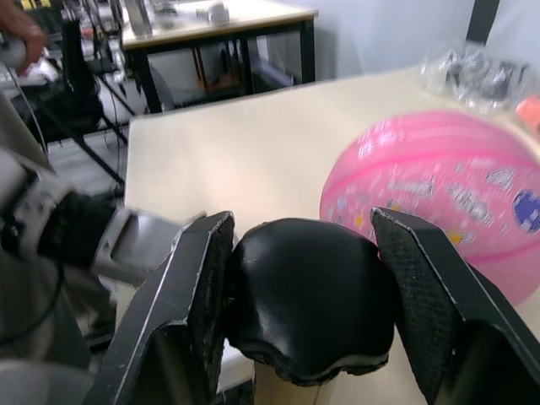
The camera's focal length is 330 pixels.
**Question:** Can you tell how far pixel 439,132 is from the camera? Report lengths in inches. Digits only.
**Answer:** 9.1

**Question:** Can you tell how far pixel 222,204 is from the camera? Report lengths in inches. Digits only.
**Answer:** 17.8

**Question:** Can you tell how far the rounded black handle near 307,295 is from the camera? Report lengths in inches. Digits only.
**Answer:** 2.8

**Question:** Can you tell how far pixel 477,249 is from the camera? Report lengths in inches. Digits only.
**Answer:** 8.1

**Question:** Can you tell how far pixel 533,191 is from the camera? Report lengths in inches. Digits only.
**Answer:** 8.1

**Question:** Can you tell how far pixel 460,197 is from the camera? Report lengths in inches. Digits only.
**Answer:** 8.2

